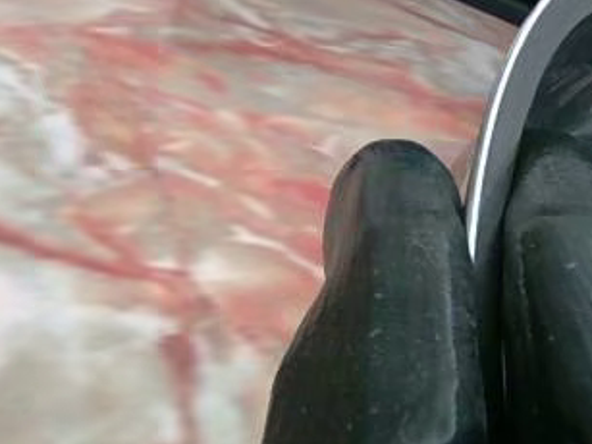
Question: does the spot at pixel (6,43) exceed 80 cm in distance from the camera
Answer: nope

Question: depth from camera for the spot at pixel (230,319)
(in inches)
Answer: 13.4

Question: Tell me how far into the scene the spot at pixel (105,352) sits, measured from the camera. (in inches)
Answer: 12.1

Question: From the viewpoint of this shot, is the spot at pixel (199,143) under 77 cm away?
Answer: yep

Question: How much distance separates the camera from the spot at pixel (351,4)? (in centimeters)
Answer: 78.7

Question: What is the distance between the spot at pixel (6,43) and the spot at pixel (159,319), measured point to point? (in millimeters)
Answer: 237

